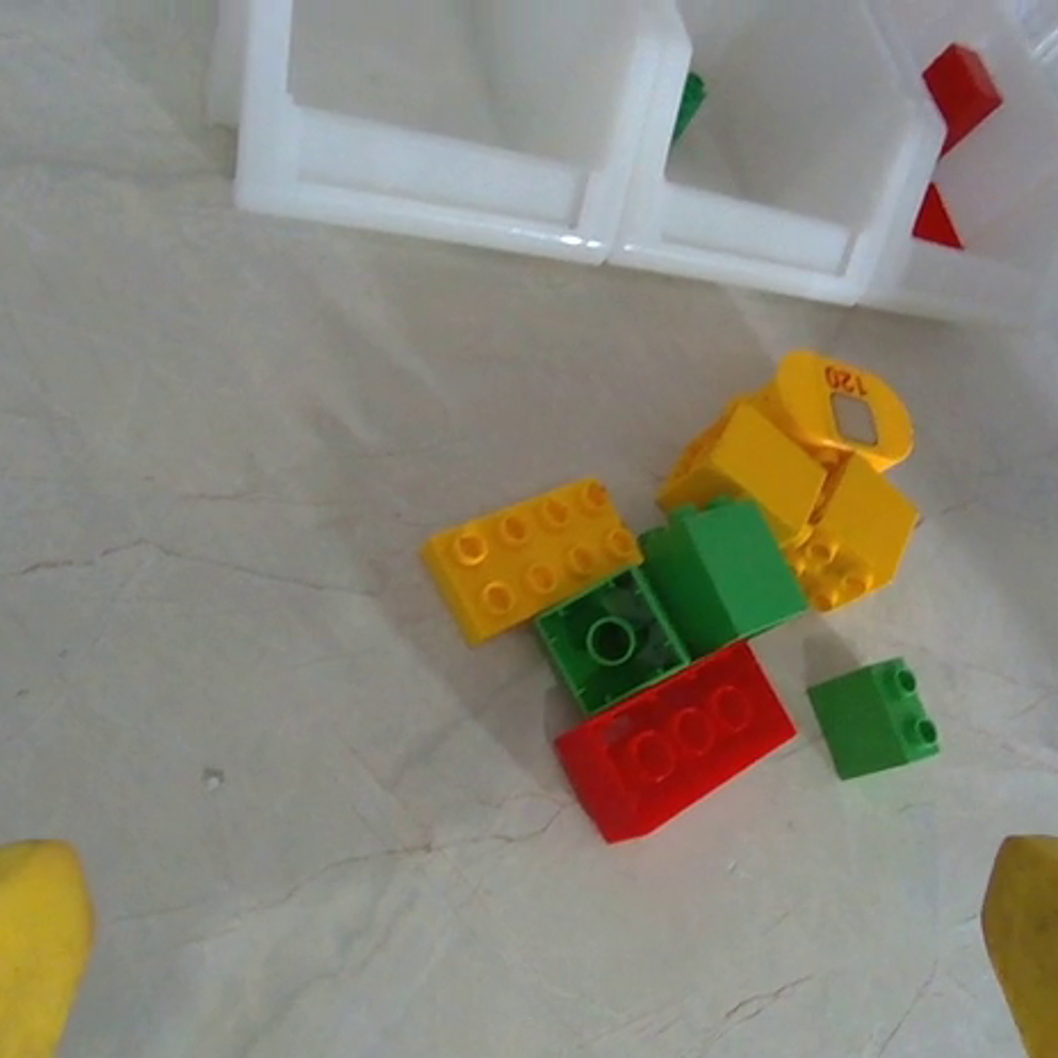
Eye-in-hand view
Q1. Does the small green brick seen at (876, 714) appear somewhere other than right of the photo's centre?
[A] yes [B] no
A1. [B]

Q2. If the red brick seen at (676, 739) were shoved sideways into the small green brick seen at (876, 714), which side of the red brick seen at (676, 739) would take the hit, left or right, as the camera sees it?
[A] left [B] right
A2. [B]

